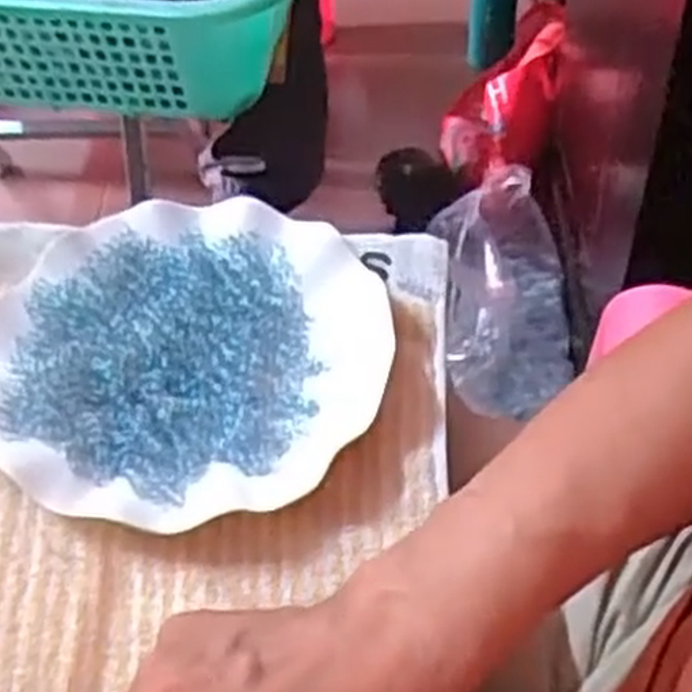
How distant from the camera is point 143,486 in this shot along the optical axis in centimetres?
43.0

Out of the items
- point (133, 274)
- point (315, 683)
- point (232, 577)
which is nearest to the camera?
point (315, 683)

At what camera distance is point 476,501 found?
36.2 cm

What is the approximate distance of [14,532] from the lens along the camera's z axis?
17.39 inches

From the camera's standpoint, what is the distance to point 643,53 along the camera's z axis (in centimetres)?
105.3

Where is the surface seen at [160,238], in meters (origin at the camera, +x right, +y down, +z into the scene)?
(-0.092, -0.055, 0.521)

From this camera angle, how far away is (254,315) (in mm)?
491

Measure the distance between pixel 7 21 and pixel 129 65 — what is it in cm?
6.5

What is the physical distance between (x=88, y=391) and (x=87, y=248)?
9.2 centimetres

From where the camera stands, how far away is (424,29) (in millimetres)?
1556

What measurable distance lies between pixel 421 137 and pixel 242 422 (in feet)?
4.183

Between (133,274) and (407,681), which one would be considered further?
(133,274)

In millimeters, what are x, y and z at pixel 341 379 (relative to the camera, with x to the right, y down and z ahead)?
(-1, 15, 471)

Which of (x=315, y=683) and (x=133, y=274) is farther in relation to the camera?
(x=133, y=274)

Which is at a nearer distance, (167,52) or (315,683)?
(315,683)

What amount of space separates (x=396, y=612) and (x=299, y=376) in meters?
0.159

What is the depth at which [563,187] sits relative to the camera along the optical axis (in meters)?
1.087

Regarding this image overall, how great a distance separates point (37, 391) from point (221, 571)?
11.3 cm

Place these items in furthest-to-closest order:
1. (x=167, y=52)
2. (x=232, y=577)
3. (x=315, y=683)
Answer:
(x=167, y=52) > (x=232, y=577) > (x=315, y=683)

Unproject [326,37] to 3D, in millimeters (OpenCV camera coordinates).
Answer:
(-27, -441, 1456)

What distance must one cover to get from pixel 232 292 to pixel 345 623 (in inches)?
8.03

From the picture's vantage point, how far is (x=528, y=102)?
1098 millimetres

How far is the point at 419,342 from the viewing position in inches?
19.55
